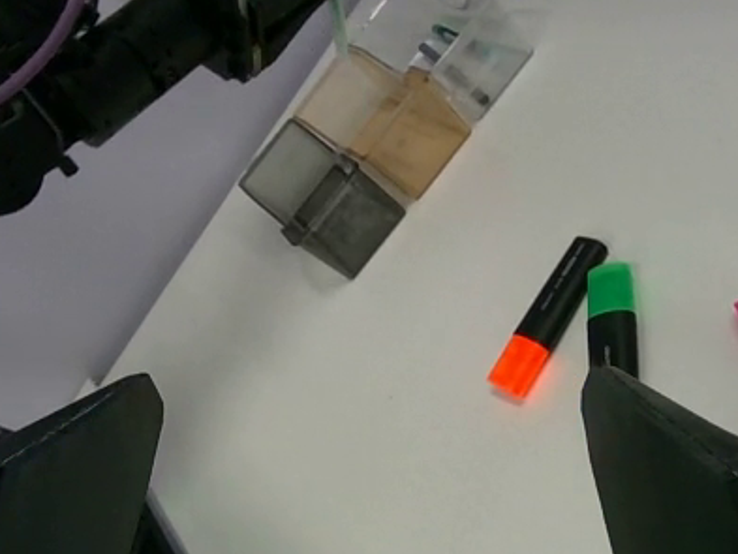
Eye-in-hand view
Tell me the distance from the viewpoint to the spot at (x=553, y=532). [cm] The spot at (x=553, y=532) sits about 37.2 centimetres away.
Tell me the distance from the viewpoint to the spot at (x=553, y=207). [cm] The spot at (x=553, y=207) sits about 48.7 centimetres away.
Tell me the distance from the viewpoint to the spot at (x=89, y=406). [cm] The spot at (x=89, y=406) sits about 12.0 centimetres away.
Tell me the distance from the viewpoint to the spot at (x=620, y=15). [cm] The spot at (x=620, y=15) sits about 53.6 centimetres away.
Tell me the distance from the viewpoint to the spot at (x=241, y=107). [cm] The spot at (x=241, y=107) sits about 86.2 centimetres away.
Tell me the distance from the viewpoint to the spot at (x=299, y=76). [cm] The spot at (x=299, y=76) sits about 88.5 centimetres away.
